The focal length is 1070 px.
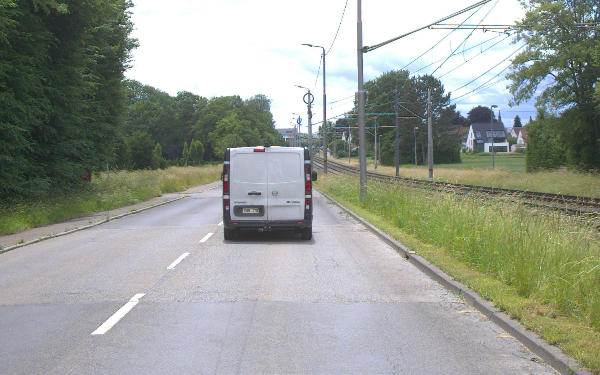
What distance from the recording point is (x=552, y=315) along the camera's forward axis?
10.0 metres

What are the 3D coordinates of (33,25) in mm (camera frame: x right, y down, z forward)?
(-8586, -5087, 34739)

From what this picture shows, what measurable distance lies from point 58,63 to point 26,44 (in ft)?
13.8

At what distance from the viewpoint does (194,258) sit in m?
17.2

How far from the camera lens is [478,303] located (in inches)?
461

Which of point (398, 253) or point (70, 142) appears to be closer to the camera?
point (398, 253)

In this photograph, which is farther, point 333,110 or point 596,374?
point 333,110

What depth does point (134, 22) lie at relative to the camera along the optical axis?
5178 centimetres

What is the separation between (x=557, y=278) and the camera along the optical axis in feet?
37.2

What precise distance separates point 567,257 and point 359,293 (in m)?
3.16

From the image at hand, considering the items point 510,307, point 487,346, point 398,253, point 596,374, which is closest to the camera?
point 596,374

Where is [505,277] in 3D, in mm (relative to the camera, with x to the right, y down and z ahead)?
(2558, 1152, 13228)

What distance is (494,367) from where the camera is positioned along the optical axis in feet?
26.7

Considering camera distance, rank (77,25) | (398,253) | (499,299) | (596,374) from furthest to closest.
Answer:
(77,25)
(398,253)
(499,299)
(596,374)

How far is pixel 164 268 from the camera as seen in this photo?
608 inches

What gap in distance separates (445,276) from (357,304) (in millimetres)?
2561

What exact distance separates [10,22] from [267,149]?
11882mm

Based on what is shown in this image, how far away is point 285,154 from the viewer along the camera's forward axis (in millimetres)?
21063

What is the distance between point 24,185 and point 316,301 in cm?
2468

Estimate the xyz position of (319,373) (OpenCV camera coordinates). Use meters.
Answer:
(0.16, 1.39, 7.86)

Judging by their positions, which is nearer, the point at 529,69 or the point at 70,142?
the point at 70,142

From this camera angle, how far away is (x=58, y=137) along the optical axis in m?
39.7

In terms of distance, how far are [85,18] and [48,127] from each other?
4.56 metres
